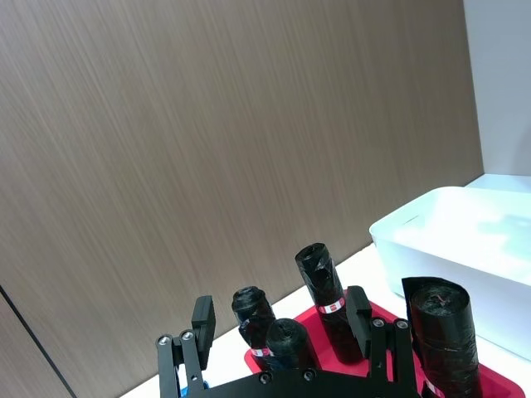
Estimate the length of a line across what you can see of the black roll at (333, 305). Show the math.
Actual span ≈ 16.2 cm
Edges: (308, 246), (357, 361)
Span in the image = √((357 - 308)² + (361 - 246)²) = 125 px
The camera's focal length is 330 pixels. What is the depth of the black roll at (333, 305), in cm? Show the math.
Depth = focal length · actual span / span in the image = 330 · 16.2 / 125 = 42.8 cm
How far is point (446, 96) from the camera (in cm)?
73.8
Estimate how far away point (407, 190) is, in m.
0.729
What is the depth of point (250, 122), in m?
0.551
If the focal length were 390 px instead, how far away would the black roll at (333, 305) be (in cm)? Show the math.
Depth = focal length · actual span / span in the image = 390 · 16.2 / 125 = 50.5 cm
